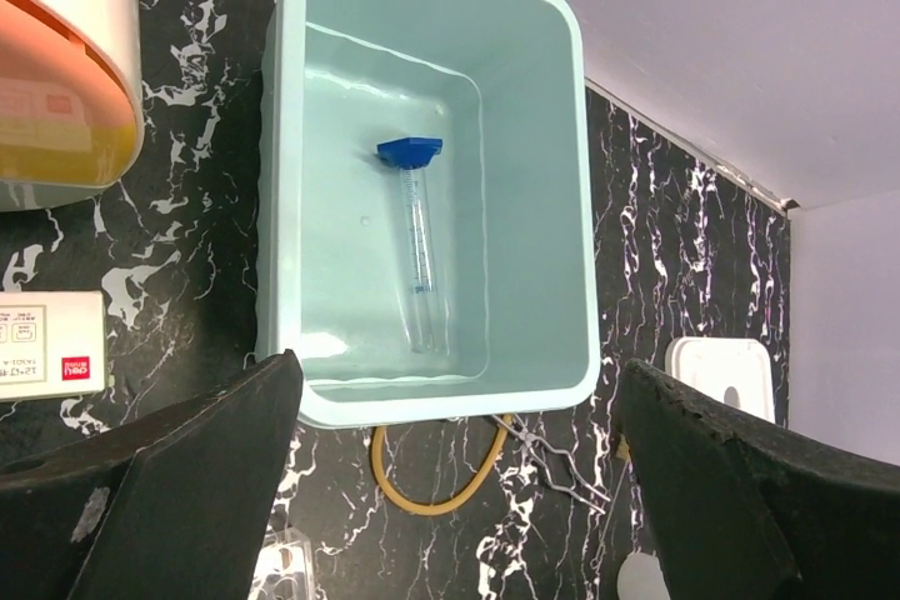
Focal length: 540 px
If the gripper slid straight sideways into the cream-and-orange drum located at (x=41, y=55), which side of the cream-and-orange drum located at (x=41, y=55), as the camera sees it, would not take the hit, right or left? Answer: left
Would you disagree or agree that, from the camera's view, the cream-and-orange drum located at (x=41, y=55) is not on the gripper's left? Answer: disagree
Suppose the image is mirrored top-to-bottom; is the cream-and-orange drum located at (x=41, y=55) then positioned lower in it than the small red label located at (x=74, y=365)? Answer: yes
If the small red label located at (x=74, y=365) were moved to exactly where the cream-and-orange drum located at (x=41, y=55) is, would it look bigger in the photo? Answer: yes
